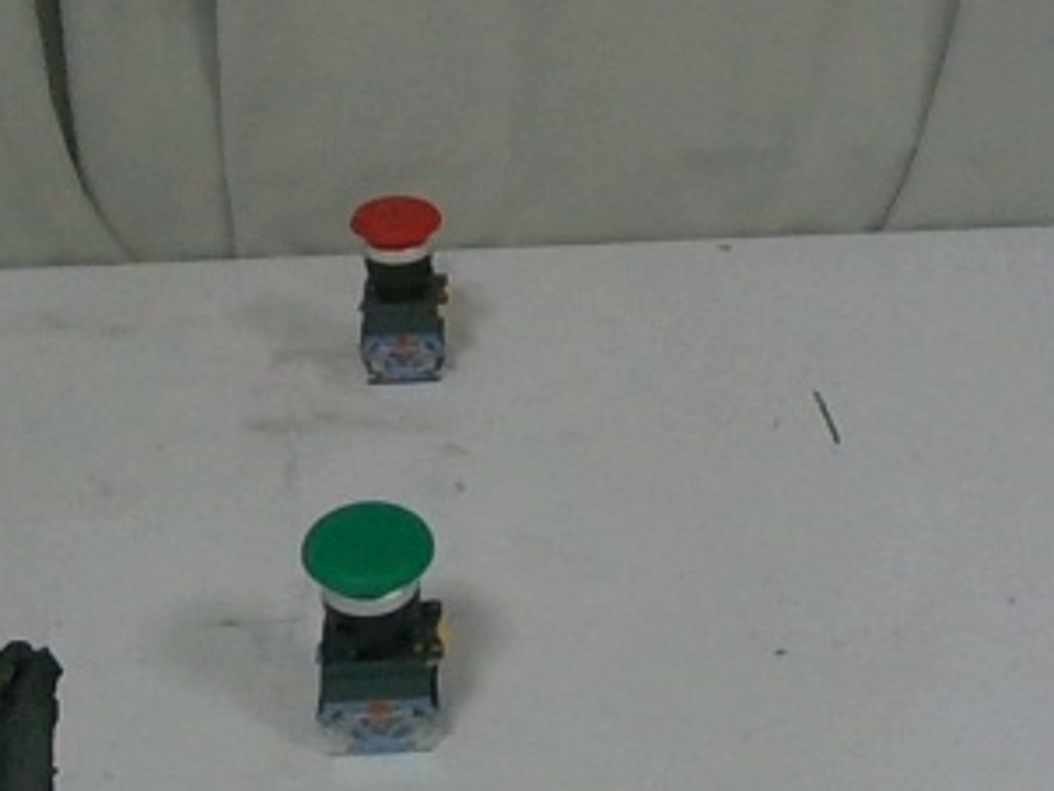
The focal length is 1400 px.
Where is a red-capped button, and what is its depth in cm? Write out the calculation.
Location: (390, 222)
Edges: (351, 224), (439, 224)
Size in pixels = 439 − 351 = 88 px
Physical size ≈ 3.7 cm
Depth = focal length × physical size / size in pixels = 1400 × 3.7 / 88 = 58.9 cm
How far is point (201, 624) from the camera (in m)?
0.486
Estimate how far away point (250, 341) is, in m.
0.644
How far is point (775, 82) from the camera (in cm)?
65.3
